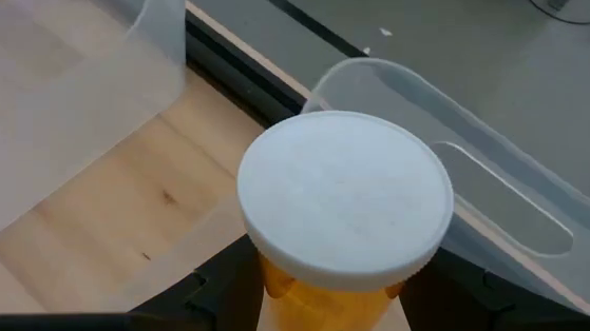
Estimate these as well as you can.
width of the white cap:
44 mm
